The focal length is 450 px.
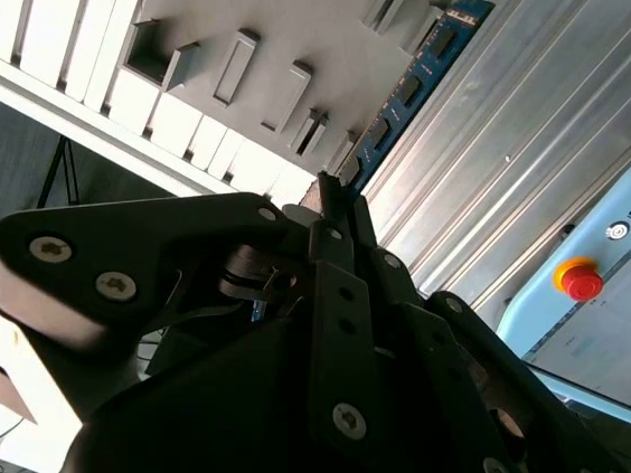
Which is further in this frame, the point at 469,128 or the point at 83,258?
the point at 469,128

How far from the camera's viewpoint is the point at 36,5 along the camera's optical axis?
1.113 feet

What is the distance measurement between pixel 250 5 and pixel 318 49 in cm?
5.9

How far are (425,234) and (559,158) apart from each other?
0.423ft

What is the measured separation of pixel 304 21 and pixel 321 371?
31.4cm

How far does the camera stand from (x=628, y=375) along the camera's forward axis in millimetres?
453

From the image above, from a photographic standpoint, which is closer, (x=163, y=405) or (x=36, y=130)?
(x=163, y=405)

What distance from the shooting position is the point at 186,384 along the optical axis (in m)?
0.067

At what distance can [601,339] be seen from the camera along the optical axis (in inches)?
16.85

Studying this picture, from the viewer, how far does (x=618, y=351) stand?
436 mm

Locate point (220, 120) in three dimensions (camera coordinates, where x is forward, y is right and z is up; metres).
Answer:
(0.371, -0.079, 0.098)

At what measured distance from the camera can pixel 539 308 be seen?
0.405 meters

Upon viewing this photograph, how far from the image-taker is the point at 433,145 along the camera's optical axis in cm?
37.7

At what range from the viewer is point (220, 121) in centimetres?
37.1

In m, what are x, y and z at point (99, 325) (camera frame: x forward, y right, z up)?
(0.068, -0.034, -0.014)

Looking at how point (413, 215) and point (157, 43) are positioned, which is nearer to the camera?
point (157, 43)

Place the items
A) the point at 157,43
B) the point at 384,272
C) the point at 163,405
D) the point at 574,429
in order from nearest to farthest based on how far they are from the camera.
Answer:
the point at 163,405 → the point at 574,429 → the point at 384,272 → the point at 157,43

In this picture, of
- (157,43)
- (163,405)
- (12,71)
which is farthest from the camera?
(12,71)

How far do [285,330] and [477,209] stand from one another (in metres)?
0.353

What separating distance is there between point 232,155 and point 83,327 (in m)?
0.338

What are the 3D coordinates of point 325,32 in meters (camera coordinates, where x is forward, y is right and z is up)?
(0.333, 0.007, 0.153)

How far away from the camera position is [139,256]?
83 mm

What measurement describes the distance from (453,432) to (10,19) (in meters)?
0.433
